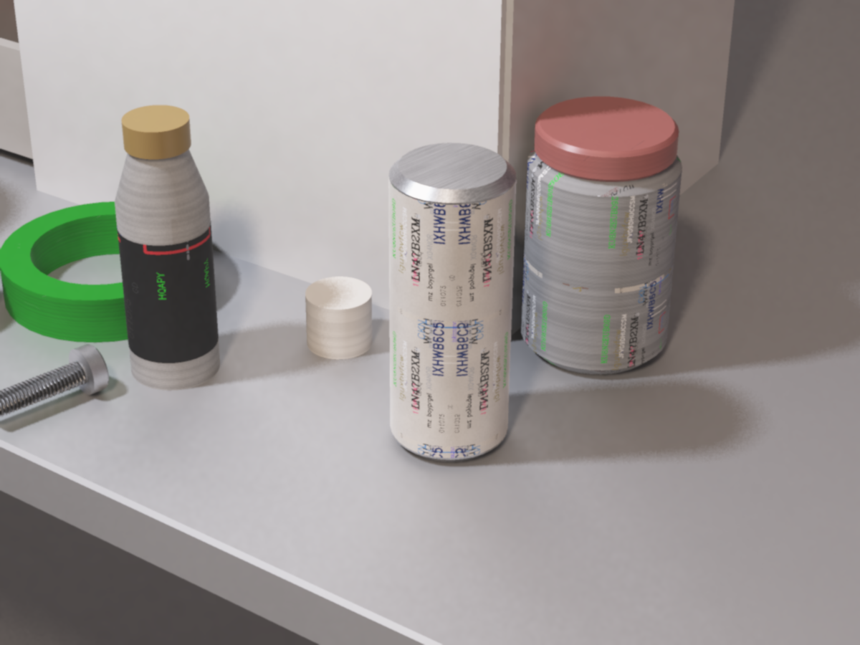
depth from camera for the can at (451, 299)
72.0 cm
camera to the jar at (600, 233) distance pls
78.5 cm
Depth reading at the bolt at (59, 380)?
79.7 cm
How do the surface at (718, 120) and the cylinder at (339, 317) compare, which is closer to the camera?
the cylinder at (339, 317)
Where along the depth axis is the surface at (647, 271), counting from the camera?
80.2 cm
